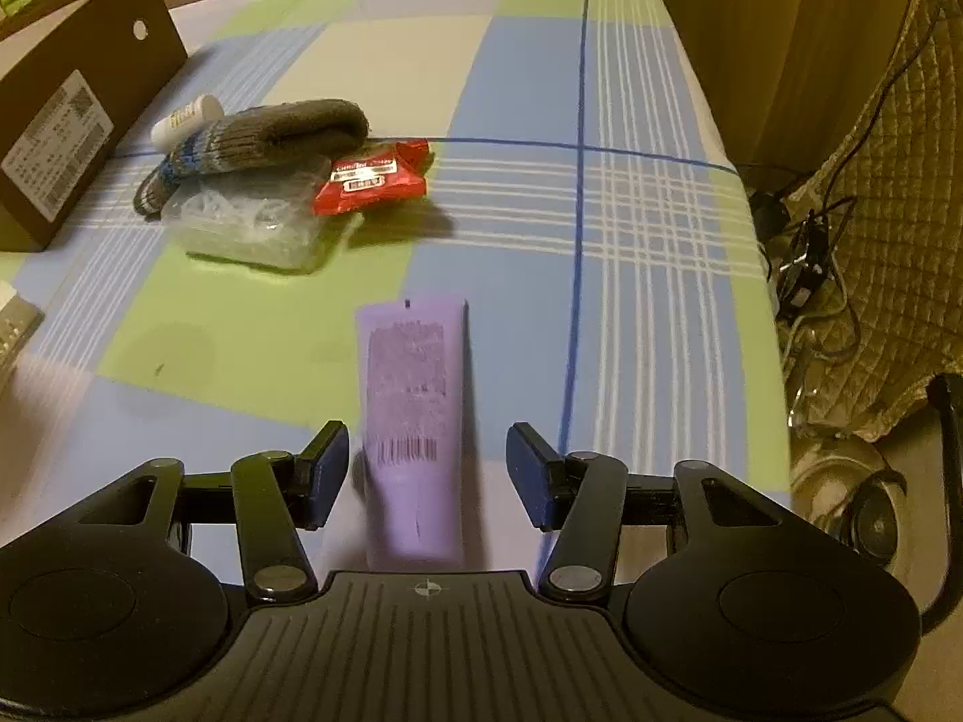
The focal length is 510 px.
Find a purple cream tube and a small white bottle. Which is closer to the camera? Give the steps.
Purple cream tube: pixel (411, 340), depth: about 15.8 cm
Small white bottle: pixel (176, 127), depth: about 27.0 cm
Comparison: 15.8 < 27.0
Closer: purple cream tube
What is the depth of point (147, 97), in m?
0.359
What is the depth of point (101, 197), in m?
0.300
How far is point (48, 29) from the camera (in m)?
0.358
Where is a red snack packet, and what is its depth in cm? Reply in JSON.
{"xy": [370, 176], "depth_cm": 21.7}
